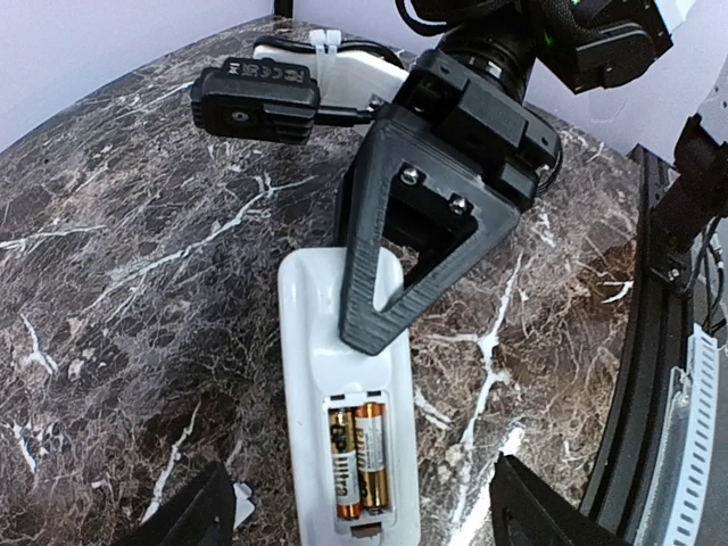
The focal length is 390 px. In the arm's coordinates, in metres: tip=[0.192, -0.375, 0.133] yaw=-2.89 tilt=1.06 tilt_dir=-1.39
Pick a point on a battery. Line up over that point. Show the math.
Battery: at (370, 415)
Where the gripper would land: (350, 494)
Gap right in the picture ≈ 0.006 m
Gap up in the picture ≈ 0.027 m
Picture right, in the arm's axes = (cos(yaw), sin(yaw)) = (cos(-2.89), sin(-2.89)) = (-0.969, -0.249)
Picture up, in the arm's axes = (-sin(yaw), cos(yaw)) = (0.249, -0.969)
Move = gap right · picture right + gap up · picture up = 0.006 · (-0.969, -0.249) + 0.027 · (0.249, -0.969) = (0.001, -0.028) m
New position = tip + move = (0.192, -0.375) + (0.001, -0.028) = (0.193, -0.403) m
Distance to move = √(0.001² + (-0.028)²) = 0.028 m
Already lined up (within 0.02 m)? 0.028 ≥ 0.02, so no
